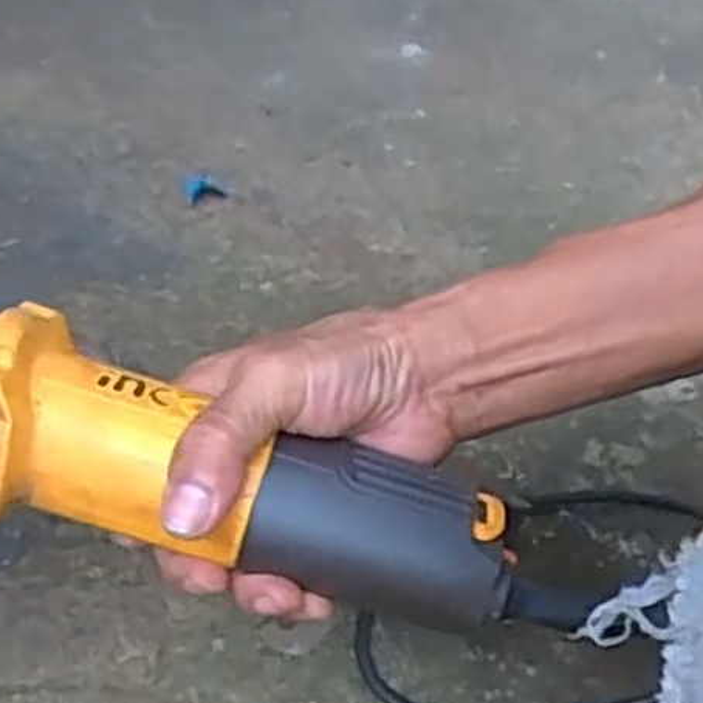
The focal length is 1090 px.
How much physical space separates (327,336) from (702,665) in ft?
0.78

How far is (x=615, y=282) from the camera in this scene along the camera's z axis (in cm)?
39.8

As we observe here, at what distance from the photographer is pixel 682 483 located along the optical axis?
63.5cm

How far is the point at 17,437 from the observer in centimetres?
35.6

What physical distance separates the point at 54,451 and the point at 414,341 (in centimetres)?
13.2

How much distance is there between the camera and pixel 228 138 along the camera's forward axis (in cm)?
86.5

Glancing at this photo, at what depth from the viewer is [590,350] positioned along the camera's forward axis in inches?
15.65

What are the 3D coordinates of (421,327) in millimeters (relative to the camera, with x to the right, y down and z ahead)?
(25, -8, 396)

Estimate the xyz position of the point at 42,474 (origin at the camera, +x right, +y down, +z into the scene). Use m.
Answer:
(-0.105, 0.042, 0.364)

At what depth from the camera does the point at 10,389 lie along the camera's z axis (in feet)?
1.16

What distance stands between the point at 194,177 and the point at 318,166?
103mm

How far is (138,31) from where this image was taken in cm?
100.6

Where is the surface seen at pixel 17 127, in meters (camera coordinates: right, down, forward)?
(-0.263, -0.176, 0.858)

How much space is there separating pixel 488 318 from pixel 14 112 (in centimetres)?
60.4

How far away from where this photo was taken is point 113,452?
1.200 ft

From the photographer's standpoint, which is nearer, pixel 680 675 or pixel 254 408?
pixel 680 675

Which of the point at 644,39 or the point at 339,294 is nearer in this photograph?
the point at 339,294

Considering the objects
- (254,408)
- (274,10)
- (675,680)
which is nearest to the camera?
(675,680)

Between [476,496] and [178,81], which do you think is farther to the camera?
[178,81]

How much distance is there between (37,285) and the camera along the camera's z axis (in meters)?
0.73

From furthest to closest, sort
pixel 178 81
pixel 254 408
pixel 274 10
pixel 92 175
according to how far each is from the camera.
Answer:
pixel 274 10 → pixel 178 81 → pixel 92 175 → pixel 254 408

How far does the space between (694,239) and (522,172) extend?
48.8 cm

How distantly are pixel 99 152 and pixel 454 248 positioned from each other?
279mm
